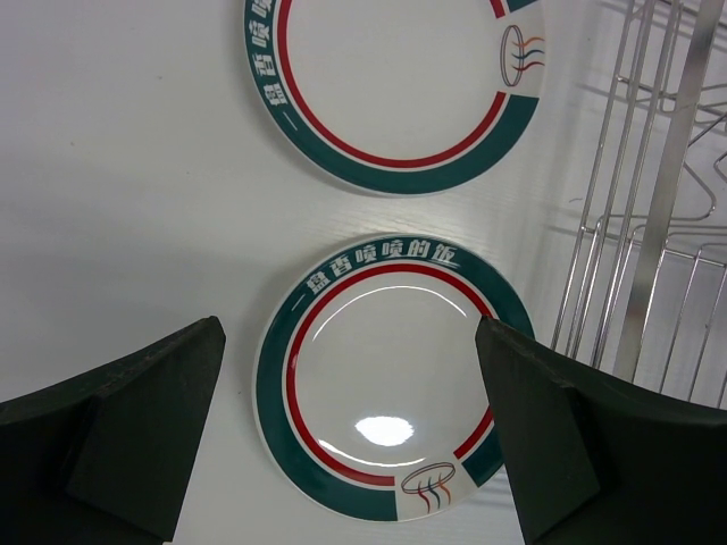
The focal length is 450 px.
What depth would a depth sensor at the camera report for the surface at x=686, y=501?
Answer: around 0.056m
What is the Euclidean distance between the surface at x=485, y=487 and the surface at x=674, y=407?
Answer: around 0.305m
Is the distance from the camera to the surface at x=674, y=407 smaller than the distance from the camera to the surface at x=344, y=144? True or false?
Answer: true
